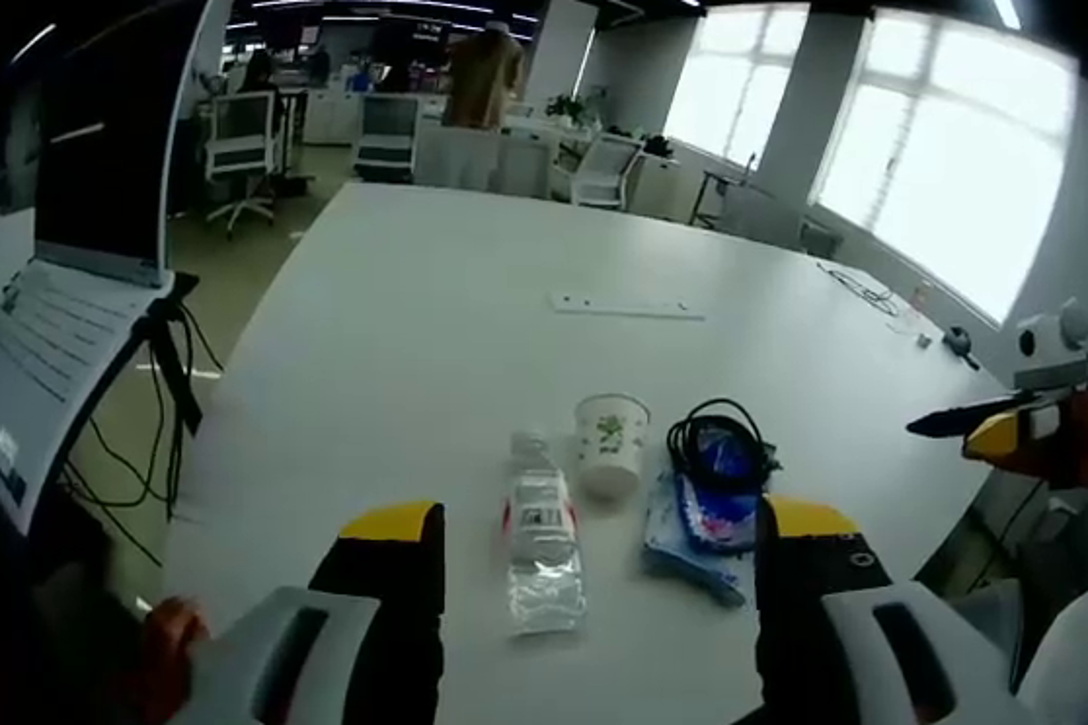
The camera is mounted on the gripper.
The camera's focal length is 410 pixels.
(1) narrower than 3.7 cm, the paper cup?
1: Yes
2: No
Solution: 2
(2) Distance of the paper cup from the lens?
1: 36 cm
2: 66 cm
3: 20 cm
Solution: 1
